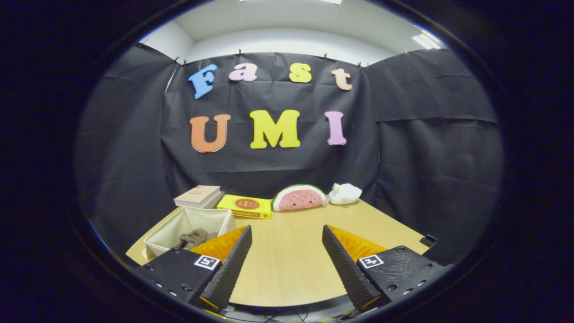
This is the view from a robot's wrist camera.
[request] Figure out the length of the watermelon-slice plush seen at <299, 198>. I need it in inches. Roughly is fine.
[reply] 11 in.
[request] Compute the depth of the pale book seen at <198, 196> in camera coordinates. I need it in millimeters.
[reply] 620 mm.
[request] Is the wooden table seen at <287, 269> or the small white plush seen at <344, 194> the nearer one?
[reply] The wooden table.
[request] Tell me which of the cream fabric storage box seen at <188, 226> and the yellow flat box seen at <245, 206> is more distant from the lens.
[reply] The yellow flat box.
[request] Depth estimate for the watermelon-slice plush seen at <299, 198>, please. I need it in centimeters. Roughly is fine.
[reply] 73 cm.
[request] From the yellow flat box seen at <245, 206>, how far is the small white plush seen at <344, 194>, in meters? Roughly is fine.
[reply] 0.54 m.
